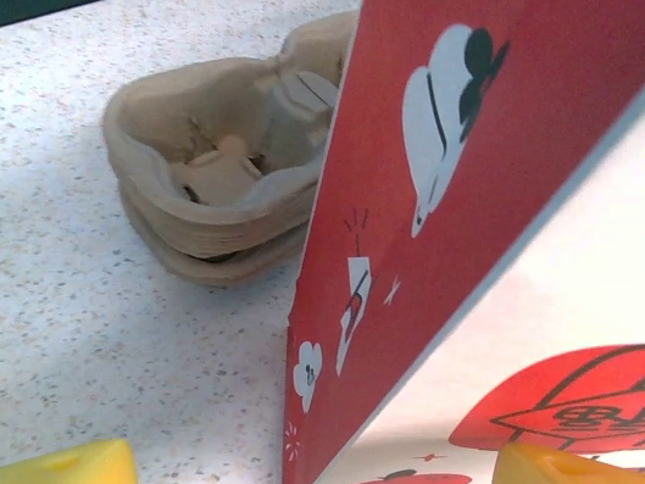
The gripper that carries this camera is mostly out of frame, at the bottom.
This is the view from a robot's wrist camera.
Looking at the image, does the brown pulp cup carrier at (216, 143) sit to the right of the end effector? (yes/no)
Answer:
No
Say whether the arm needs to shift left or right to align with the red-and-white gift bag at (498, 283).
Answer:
Right
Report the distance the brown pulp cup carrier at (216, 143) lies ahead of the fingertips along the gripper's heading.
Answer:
21.7 centimeters
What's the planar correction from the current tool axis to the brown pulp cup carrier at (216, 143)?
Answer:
Left 5.8 centimeters; up 2.5 centimeters
